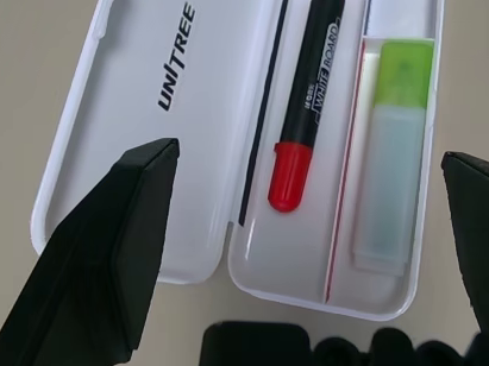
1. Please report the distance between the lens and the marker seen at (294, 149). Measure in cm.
Its depth is about 23 centimeters.
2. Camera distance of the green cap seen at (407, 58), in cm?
The camera is 24 centimeters from the green cap seen at (407, 58).
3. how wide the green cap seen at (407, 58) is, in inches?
That'd be about 1 inch.
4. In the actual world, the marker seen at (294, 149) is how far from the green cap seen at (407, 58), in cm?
That's roughly 7 centimeters.
